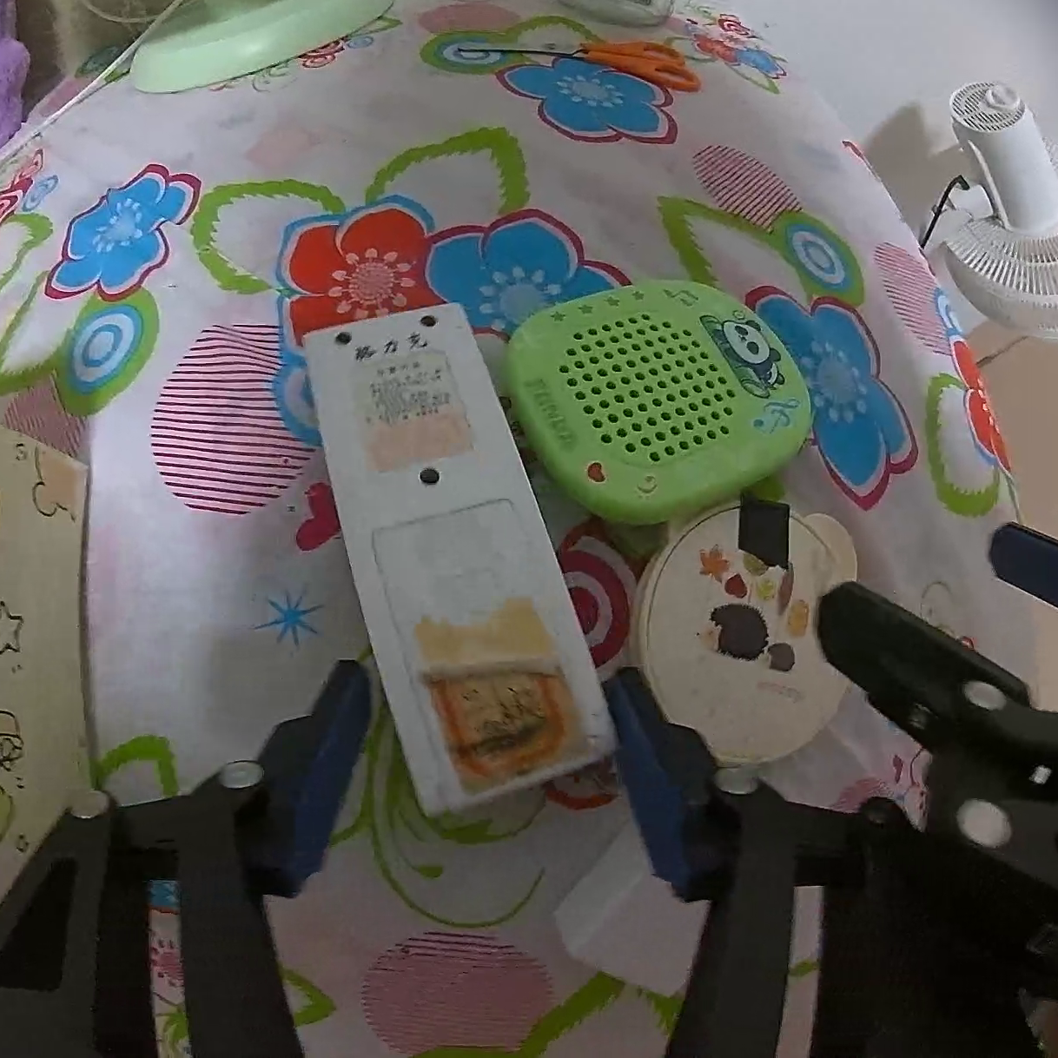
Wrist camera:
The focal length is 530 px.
### If I put my fingers on the right side of the green perforated speaker @ (651, 415), from the camera's view, are they between the green perforated speaker @ (651, 415) and the long white remote @ (443, 519)?
no

### To widen the gap between the long white remote @ (443, 519) and the green perforated speaker @ (651, 415) by moving only the long white remote @ (443, 519), should it be shoved right or left in the image?
left

